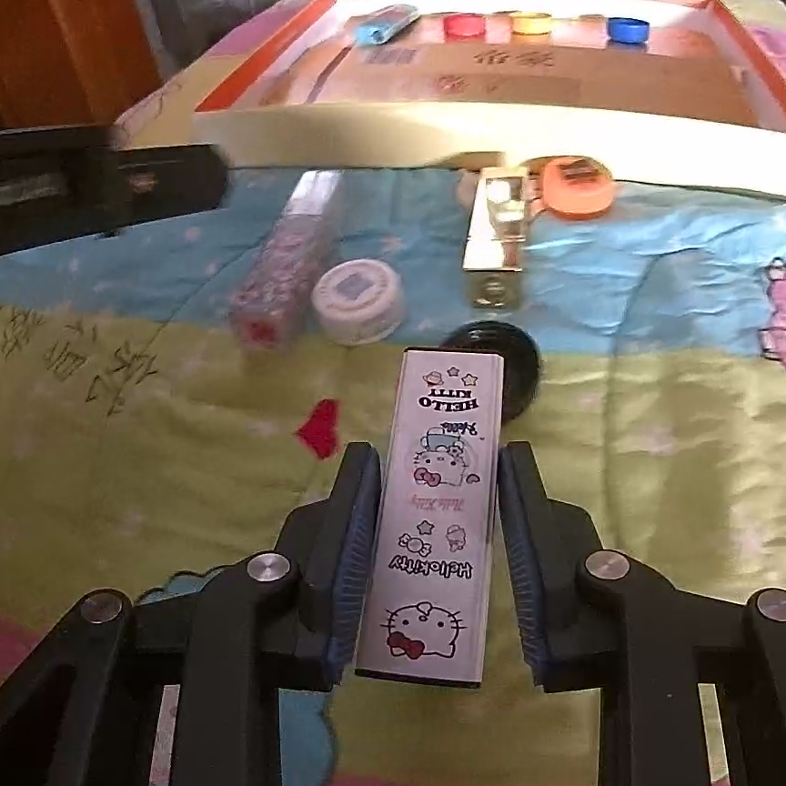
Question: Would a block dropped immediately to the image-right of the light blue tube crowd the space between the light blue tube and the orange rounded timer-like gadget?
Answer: yes

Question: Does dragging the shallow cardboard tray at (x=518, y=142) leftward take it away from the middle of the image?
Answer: no

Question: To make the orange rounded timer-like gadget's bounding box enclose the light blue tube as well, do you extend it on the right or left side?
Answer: left

